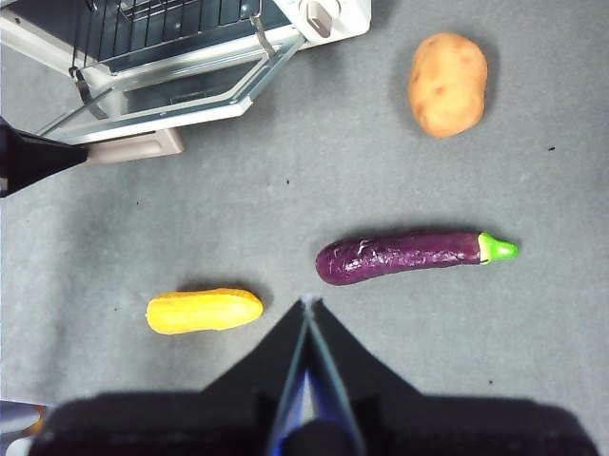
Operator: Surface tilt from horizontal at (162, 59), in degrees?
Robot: 77
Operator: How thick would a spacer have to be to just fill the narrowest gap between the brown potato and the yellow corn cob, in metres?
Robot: 0.228
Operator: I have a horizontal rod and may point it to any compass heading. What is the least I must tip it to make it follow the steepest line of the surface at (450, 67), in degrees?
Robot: 6
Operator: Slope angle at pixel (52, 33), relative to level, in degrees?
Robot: 86
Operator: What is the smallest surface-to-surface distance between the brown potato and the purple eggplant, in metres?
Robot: 0.082
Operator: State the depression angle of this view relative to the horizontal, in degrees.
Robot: 63
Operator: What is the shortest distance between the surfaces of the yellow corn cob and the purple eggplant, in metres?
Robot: 0.078
